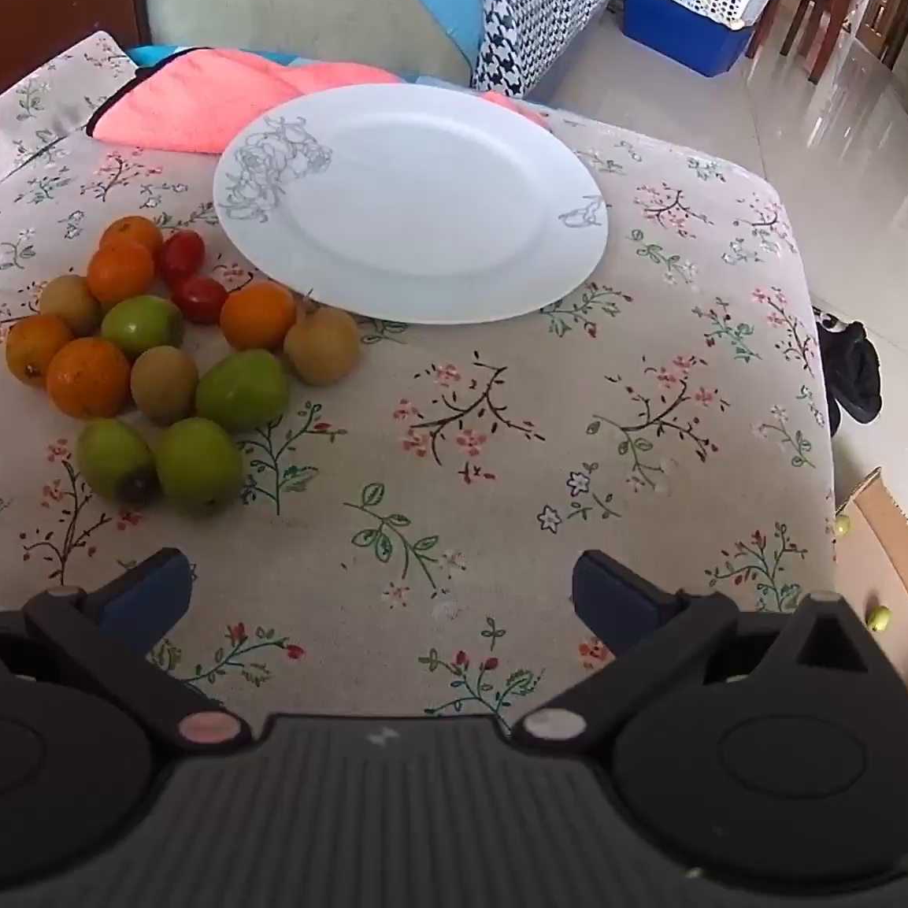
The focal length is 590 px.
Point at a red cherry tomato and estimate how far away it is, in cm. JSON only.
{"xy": [198, 294], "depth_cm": 23.7}
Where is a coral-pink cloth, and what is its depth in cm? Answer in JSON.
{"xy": [190, 105], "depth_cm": 32.0}
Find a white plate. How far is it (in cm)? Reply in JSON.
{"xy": [395, 201], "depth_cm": 29.0}
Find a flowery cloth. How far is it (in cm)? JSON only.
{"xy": [399, 542], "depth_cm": 19.7}
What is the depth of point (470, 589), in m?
0.190
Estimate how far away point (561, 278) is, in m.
0.257
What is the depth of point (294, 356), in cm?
21.7
